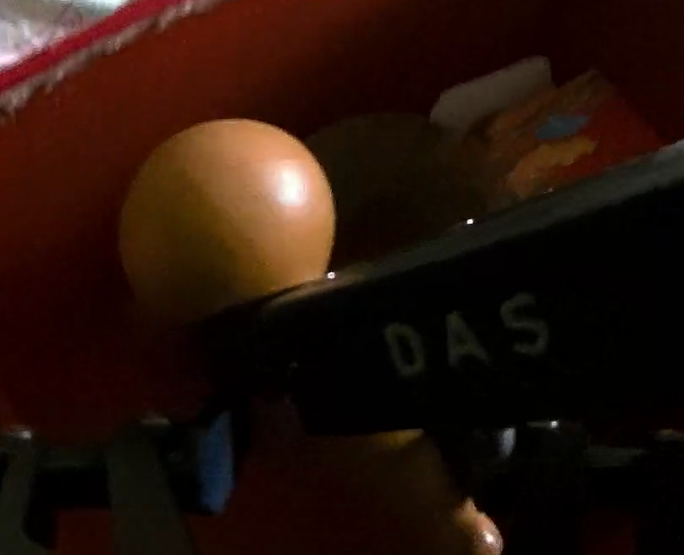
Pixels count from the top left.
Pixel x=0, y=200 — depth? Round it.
17 cm
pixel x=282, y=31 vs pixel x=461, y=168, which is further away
Pixel x=461, y=168
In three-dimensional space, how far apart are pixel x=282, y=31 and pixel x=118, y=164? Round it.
6 cm
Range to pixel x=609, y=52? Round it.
24 cm
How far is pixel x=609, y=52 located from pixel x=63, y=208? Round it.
22 cm
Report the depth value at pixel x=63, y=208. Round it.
19 cm
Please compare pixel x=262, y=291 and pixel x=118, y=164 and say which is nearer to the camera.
Pixel x=262, y=291
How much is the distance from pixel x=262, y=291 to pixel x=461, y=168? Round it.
12 cm
